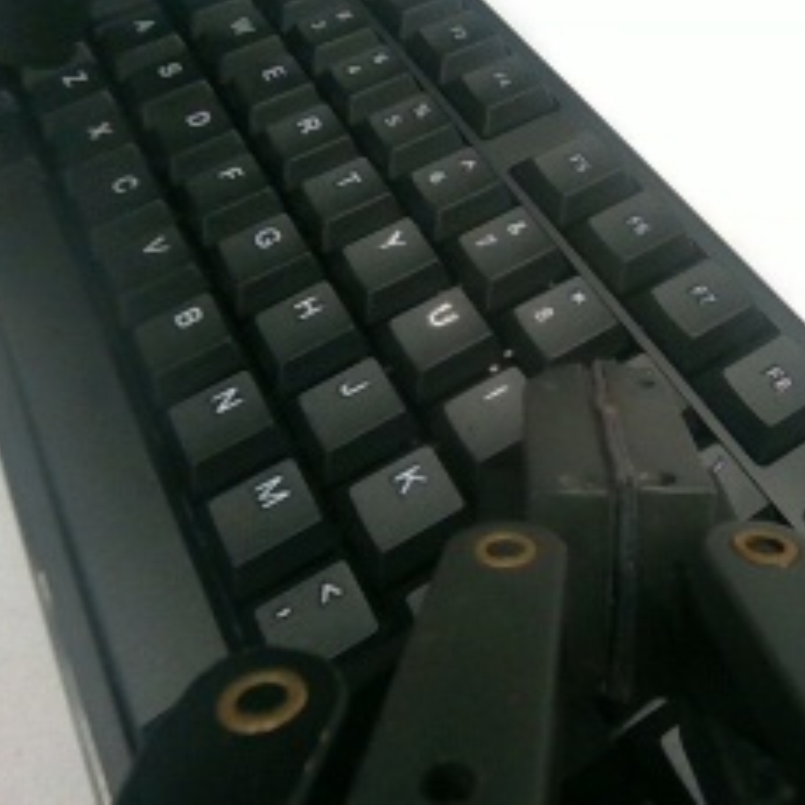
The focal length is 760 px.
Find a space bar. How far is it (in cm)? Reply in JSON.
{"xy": [106, 498], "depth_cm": 11.8}
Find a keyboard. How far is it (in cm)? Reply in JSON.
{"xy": [302, 218], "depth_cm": 14.7}
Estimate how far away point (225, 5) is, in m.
0.176
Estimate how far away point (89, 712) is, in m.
0.105
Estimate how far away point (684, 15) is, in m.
0.204
